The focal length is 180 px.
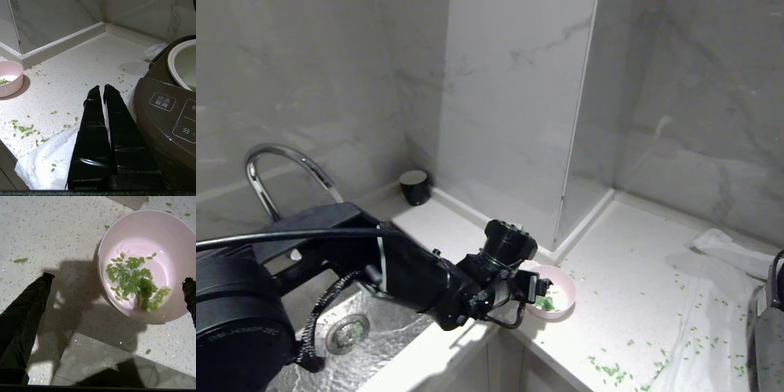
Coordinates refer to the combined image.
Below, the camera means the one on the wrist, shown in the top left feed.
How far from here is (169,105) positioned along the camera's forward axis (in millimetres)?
172

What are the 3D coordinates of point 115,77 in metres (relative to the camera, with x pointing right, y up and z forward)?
(0.052, 0.063, 0.533)

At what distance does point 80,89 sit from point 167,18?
1.309ft

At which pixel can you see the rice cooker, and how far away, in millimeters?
[187,122], 158 millimeters

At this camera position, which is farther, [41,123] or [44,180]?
[41,123]

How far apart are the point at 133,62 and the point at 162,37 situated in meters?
0.16

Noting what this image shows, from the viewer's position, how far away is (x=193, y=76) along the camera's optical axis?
14.87 inches

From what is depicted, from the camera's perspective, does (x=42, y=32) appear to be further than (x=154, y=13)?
No

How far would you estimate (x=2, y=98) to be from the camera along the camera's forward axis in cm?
44.8

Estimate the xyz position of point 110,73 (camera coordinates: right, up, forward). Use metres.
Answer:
(0.037, 0.074, 0.544)

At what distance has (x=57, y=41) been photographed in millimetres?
607

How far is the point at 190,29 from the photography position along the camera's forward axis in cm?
58.4

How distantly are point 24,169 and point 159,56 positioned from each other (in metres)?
0.32

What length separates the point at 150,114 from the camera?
0.546 ft

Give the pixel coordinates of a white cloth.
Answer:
[46, 161]

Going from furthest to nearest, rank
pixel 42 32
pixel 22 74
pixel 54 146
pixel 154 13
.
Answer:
pixel 154 13 → pixel 42 32 → pixel 22 74 → pixel 54 146

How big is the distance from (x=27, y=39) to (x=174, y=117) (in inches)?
19.37

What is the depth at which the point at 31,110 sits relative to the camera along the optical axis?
42.3 cm

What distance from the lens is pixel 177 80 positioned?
0.826ft
